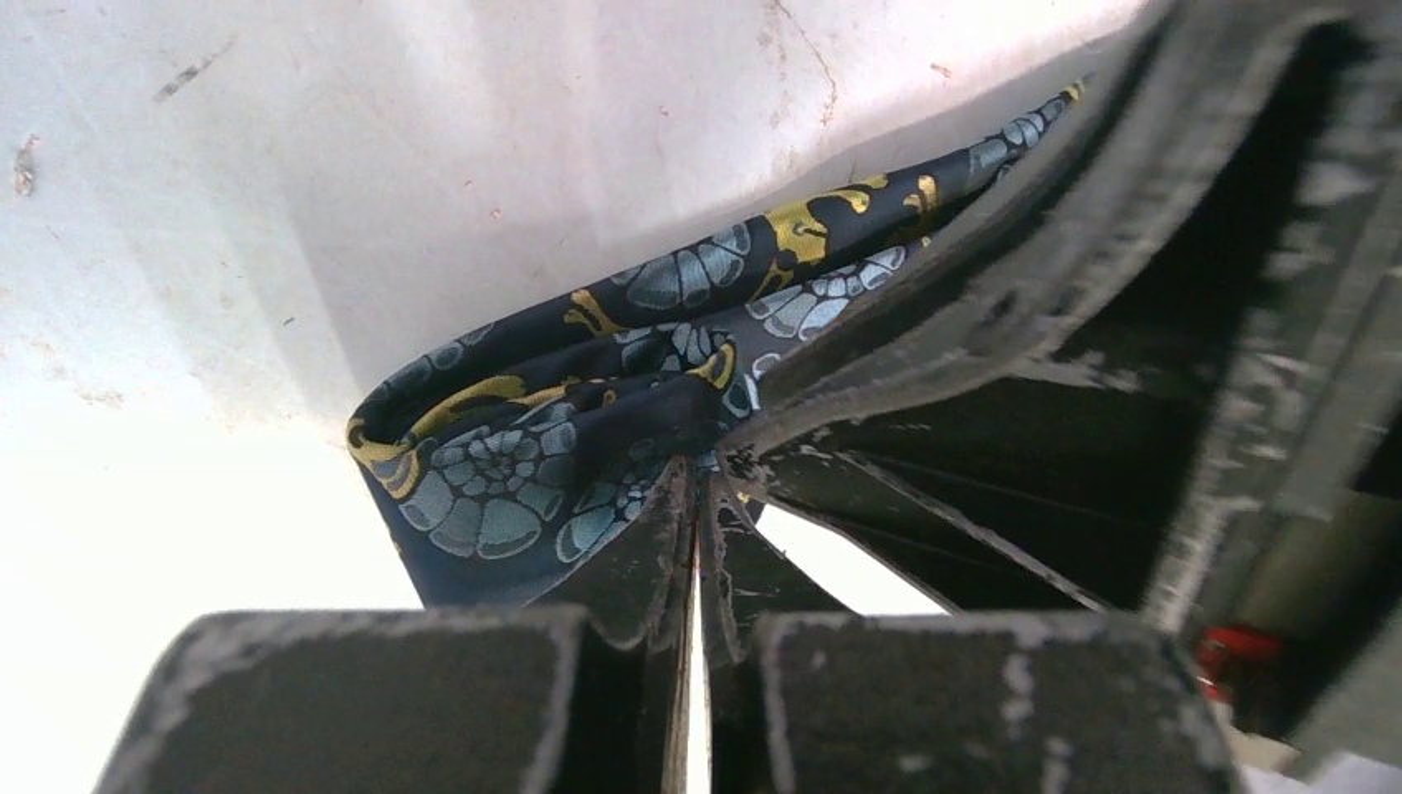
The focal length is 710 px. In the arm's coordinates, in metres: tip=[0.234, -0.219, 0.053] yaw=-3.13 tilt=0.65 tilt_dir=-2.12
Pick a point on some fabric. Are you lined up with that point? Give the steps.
Fabric: pixel (513, 439)
Going straight down, the gripper lands at: (629, 410)
Gap right in the image ≈ -0.036 m
Gap up in the image ≈ 0.014 m (measured in the arm's xy plane; from this camera angle, the point appears below the landing spot)
Image right, in the arm's axes = (cos(yaw), sin(yaw)) = (cos(-3.13), sin(-3.13)) = (-1.000, -0.012)
Image up, in the arm's axes = (-sin(yaw), cos(yaw)) = (0.012, -1.000)
Move = gap right × image right + gap up × image up = -0.036 × (-1.000, -0.012) + 0.014 × (0.012, -1.000) = (0.036, -0.014) m
Target = tip + move = (0.234, -0.219) + (0.036, -0.014) = (0.270, -0.233) m
Distance to move = √(0.036² + (-0.014)²) = 0.039 m
Lined up (within 0.02 m)? 0.039 ≥ 0.02, so no
